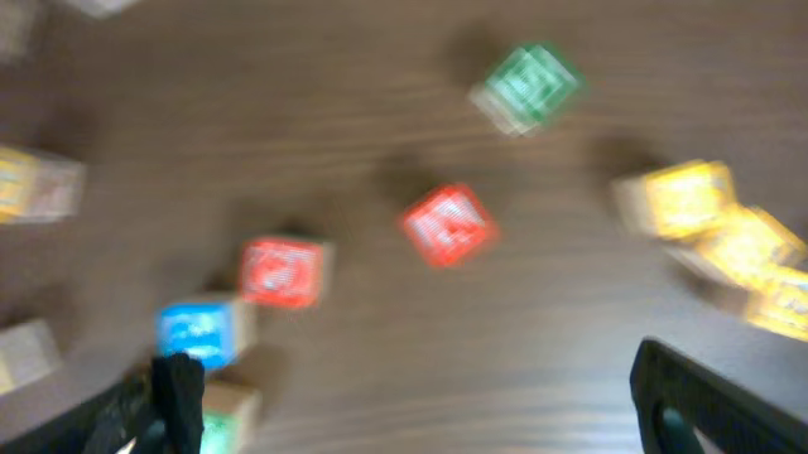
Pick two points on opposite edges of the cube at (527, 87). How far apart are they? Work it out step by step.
Real span: about 5.0 cm
Opposite edges: (493, 122), (558, 57)
Span in pixels = sqrt((558 - 493)^2 + (122 - 57)^2) = 92 px
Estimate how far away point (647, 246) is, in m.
0.23
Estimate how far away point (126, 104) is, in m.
0.23
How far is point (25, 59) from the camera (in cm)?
22.5
